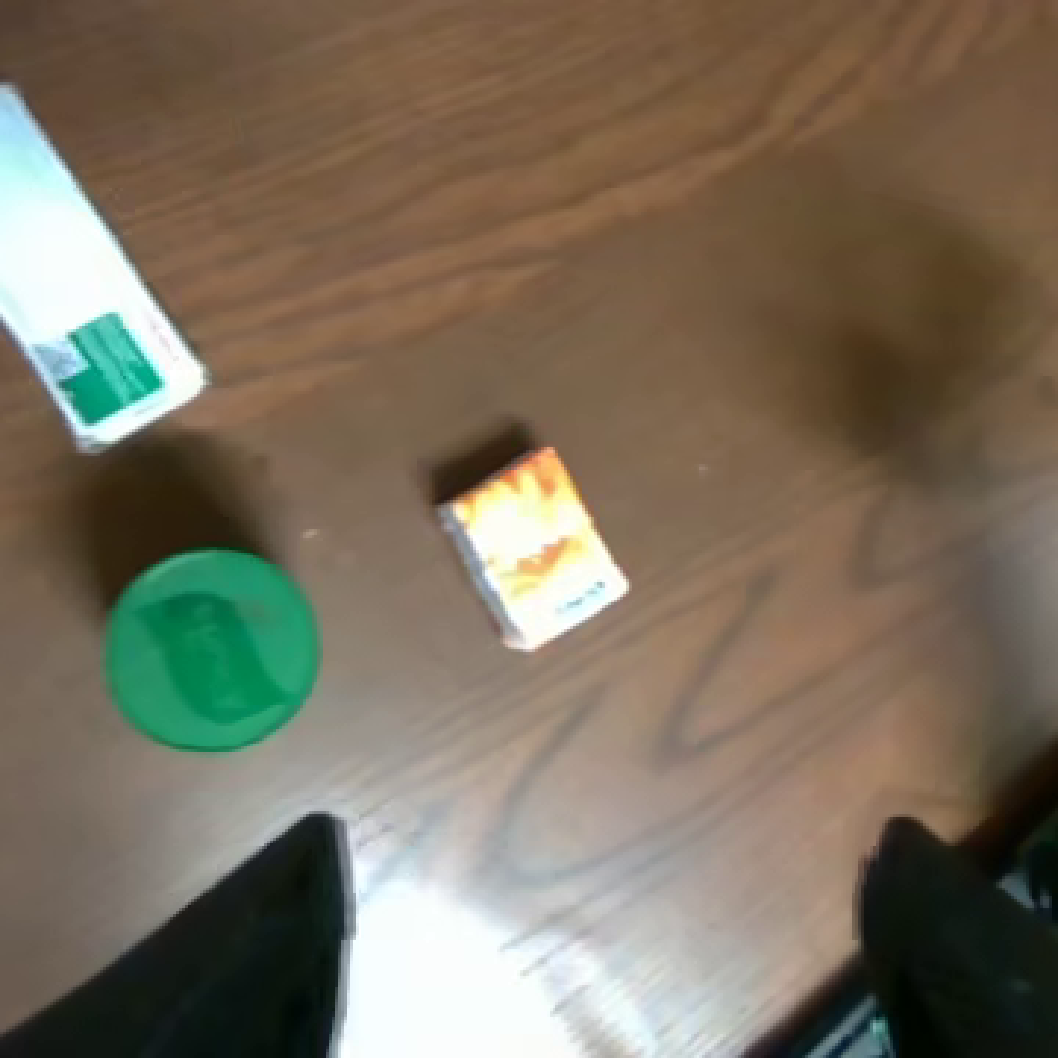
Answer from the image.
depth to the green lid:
30 centimeters
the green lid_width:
6 centimeters
